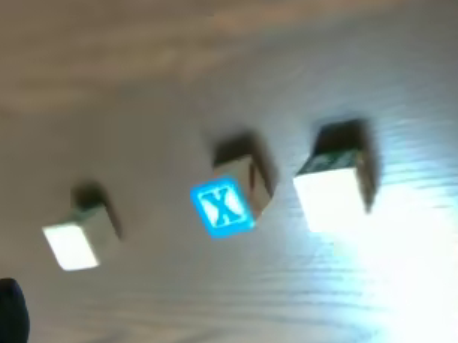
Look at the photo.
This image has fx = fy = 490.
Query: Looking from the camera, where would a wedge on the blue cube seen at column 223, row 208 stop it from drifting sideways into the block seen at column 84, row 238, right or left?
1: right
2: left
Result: 2: left
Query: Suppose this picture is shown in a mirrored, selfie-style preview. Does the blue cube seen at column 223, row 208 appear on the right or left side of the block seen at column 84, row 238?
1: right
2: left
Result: 2: left
